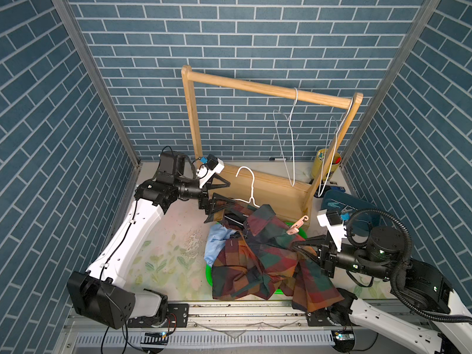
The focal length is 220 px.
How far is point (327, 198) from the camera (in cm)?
103.5
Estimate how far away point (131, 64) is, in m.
0.866
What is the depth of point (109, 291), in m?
0.382
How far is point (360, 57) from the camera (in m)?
0.851
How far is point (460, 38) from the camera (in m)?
0.629
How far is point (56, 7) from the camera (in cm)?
70.0
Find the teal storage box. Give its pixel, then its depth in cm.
(372, 211), 98.5 cm
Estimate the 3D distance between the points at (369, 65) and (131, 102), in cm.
102.8
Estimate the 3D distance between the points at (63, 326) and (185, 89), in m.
0.898
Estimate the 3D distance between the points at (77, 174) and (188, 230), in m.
0.473
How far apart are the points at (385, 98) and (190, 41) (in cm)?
84.6
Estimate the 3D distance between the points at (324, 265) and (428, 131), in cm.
62.4
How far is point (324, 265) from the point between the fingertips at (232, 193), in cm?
30.6
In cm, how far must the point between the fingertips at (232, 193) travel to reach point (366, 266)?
37.3
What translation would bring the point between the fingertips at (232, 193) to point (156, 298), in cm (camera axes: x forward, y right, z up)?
-2.4, -22.0, -30.5
